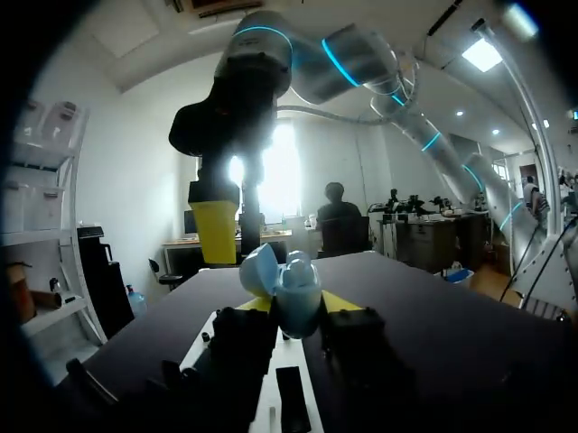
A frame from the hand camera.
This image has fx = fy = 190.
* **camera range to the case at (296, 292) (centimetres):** 8
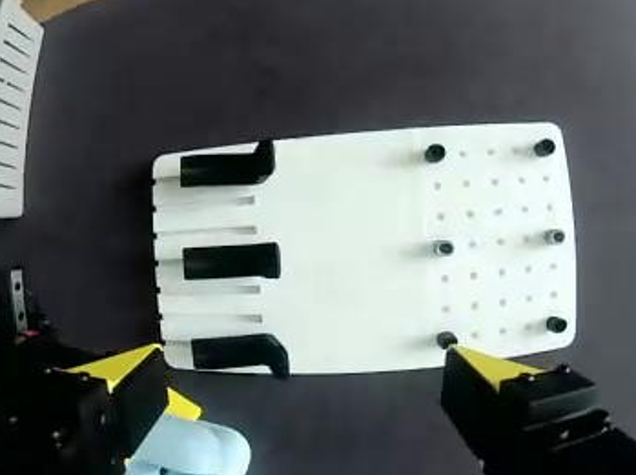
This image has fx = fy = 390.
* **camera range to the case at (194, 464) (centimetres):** 10
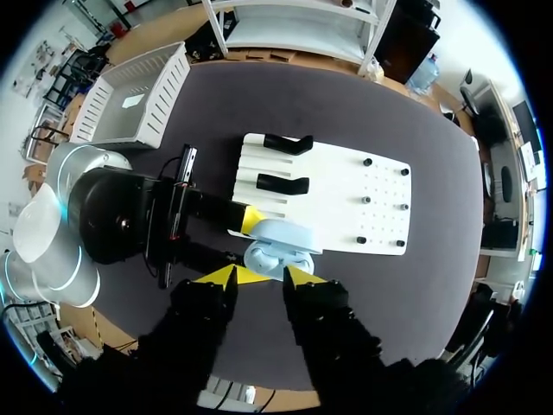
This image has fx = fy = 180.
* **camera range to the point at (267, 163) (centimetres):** 27
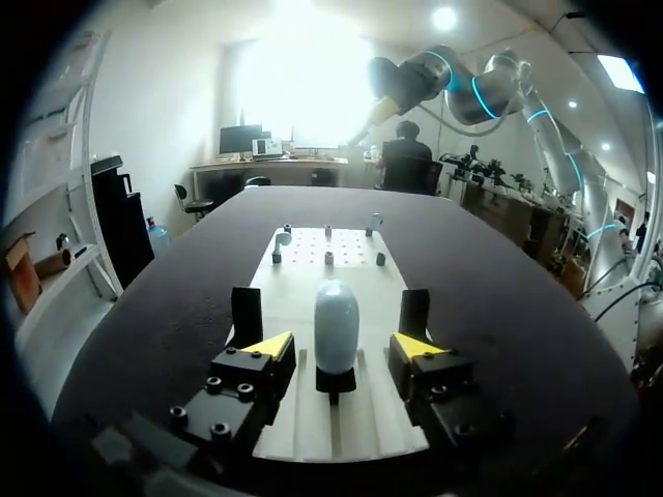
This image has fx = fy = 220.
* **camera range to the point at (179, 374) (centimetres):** 11
